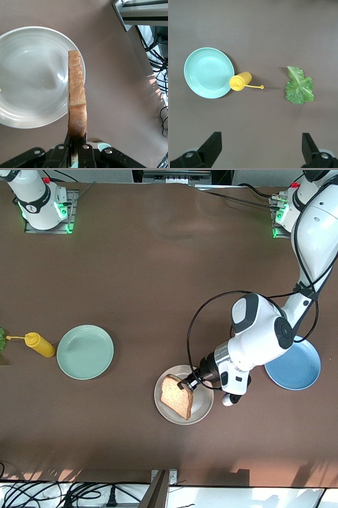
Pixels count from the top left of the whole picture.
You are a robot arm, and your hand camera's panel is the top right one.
For the fingertips to be even with the mustard bottle near (240, 81), the arm must advance 254 mm.
Relative to where the jaws point in the wrist view, the mustard bottle near (240, 81) is 43 mm up.
The lateral shift required before the jaws line up with the lettuce leaf near (299, 87) is 122 mm right.
The gripper's vertical error to the lettuce leaf near (299, 87), expressed in its own frame, is 11 mm up.
The side offset from the fingertips to the mustard bottle near (240, 81) works out to 81 mm left.
Along the tool axis, the lettuce leaf near (299, 87) sits beyond the tool tip by 375 mm.
